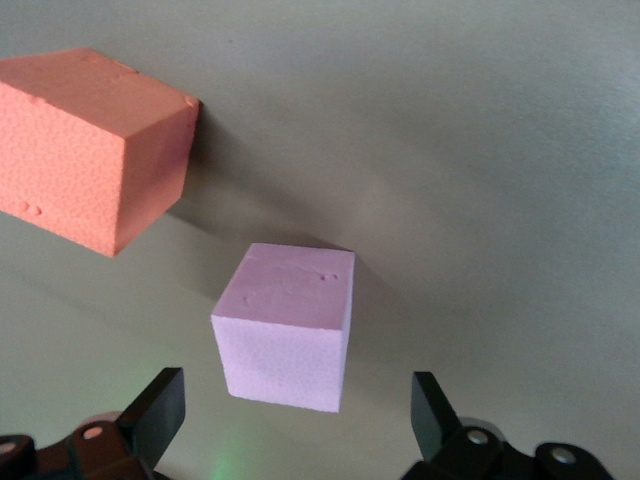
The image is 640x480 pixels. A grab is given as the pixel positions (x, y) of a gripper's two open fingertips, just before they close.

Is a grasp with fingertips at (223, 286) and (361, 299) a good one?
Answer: Yes

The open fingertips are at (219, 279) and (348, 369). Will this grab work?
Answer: Yes

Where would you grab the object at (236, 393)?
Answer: [[226, 272], [354, 366]]

